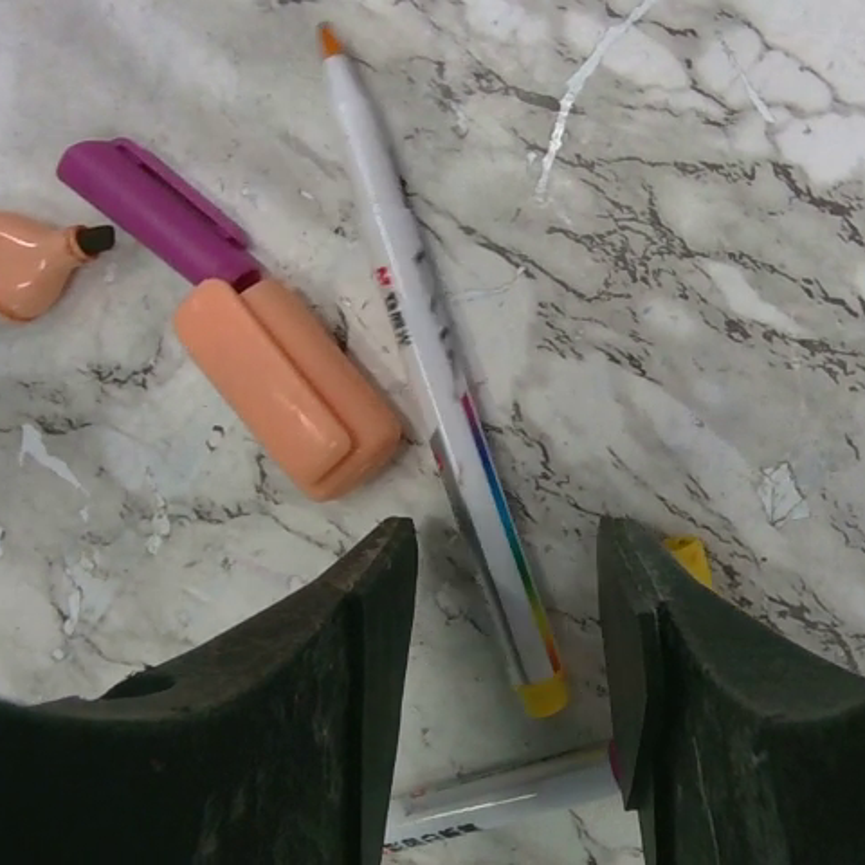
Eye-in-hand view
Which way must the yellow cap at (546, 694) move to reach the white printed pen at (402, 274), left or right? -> left
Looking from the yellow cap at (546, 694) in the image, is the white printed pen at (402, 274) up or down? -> up
